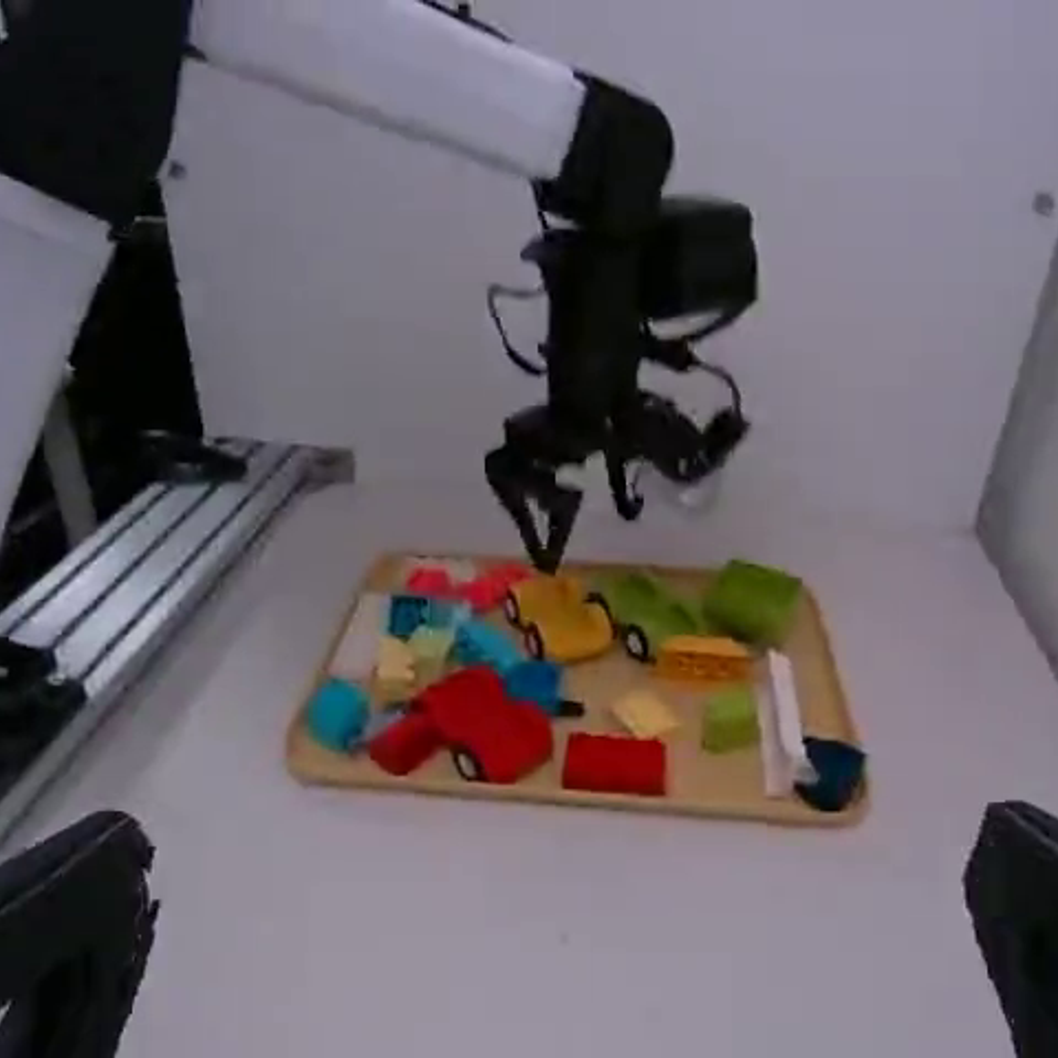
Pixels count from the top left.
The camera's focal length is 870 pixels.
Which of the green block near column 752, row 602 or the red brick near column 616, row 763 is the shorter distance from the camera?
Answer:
red brick
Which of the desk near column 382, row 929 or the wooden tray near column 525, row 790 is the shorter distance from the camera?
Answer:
desk
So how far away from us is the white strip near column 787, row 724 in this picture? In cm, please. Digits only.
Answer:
55.0
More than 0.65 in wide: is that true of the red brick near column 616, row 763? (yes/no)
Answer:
Yes.
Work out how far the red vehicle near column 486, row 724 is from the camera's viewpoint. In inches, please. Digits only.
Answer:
22.0
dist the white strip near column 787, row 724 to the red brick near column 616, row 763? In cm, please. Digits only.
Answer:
11.3
